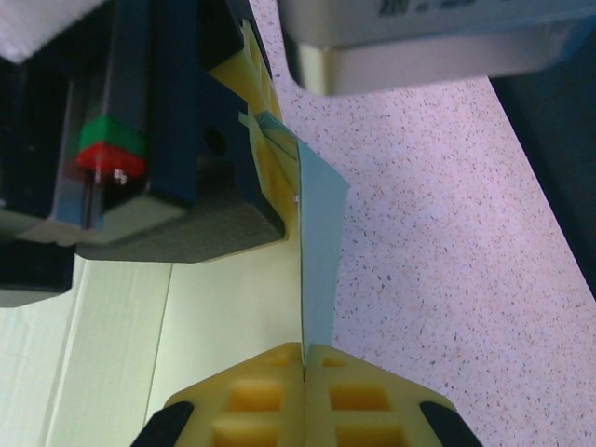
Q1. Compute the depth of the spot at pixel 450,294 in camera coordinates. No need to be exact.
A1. 30 centimetres.

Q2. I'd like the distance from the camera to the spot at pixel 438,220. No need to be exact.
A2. 31 centimetres.

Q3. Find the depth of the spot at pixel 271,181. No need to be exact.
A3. 10 centimetres.

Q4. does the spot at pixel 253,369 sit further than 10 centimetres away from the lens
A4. No.

